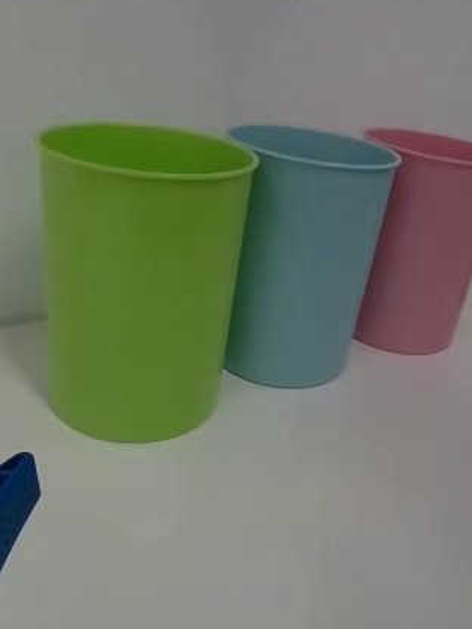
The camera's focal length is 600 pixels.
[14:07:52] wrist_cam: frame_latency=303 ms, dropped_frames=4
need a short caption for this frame Three colourful plastic bins lined up on a white surface.
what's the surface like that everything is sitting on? It's a plain, smooth white surface next to a pale wall.
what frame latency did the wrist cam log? The logged frame latency was 303 ms.
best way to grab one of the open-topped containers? Pinch the rim from above
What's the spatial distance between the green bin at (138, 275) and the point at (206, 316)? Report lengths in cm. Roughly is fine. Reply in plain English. About 6 centimeters, straight-line.
